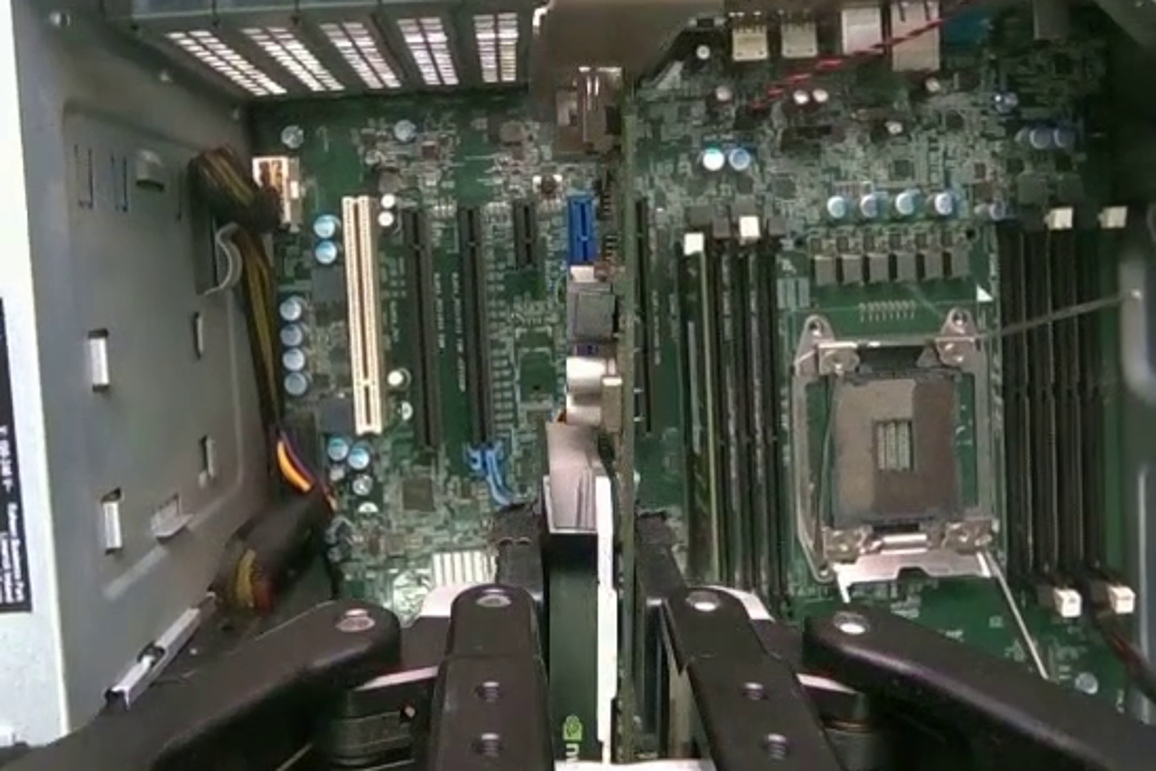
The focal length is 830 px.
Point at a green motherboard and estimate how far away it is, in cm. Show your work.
Pixel: (877, 209)
Opposite edges: (290, 408), (1113, 350)
Size in the image = sqrt((1113 - 290)^2 + (408 - 350)^2) = 825 px
Real size: about 31.6 cm
Distance from the camera = focal length * real size / size in the image = 830 * 31.6 / 825 = 31.8 cm
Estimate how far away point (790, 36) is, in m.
0.295
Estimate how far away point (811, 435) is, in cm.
31.4
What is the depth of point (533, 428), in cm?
31.2
